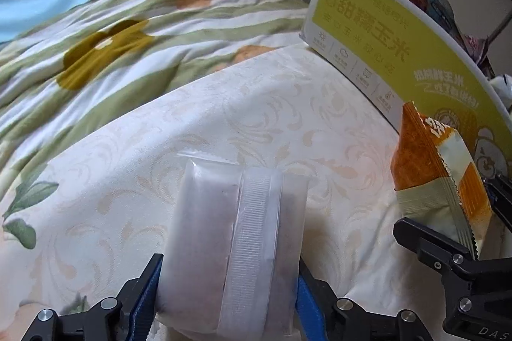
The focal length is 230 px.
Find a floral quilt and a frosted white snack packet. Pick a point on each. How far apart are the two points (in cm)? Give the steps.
Floral quilt: at (76, 82), depth ≈ 38.8 cm
Frosted white snack packet: at (228, 248), depth ≈ 9.7 cm
Gap in the image plane ≈ 43.9 cm
Depth gap = 38.8 − 9.7 = 29.1 cm
Total distance = √(gap in the image plane² + depth gap²) = √(43.9² + 29.1²) = 52.7 cm
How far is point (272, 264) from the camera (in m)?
0.094
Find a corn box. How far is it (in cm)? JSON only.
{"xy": [397, 56], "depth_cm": 14.3}
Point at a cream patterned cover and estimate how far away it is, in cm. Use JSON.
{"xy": [303, 112], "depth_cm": 18.2}
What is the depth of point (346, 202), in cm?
15.4
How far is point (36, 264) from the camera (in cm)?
11.0
